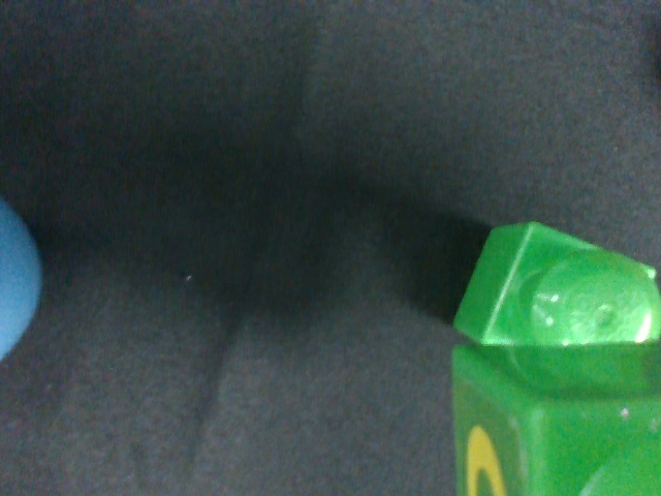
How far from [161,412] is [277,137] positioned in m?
0.09

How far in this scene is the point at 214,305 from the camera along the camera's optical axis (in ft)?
0.61

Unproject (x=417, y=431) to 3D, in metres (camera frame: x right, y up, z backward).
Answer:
(0.025, -0.053, -0.184)

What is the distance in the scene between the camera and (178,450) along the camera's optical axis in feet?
0.61

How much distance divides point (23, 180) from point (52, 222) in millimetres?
15

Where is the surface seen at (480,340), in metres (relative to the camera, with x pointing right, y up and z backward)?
(0.035, -0.022, -0.149)

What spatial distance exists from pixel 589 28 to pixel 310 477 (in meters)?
0.15

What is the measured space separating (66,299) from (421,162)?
0.11m

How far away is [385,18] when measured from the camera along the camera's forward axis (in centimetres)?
18.5

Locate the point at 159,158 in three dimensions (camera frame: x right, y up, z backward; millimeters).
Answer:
(-51, 27, -186)

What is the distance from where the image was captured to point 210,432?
0.18 m

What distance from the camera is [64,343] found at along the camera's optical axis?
186mm

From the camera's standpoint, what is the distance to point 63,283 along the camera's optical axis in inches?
7.32

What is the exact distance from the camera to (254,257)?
0.18 metres

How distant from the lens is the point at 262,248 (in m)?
0.18

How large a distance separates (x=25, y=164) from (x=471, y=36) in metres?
0.14

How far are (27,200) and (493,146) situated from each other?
137mm

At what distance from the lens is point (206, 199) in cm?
18.5
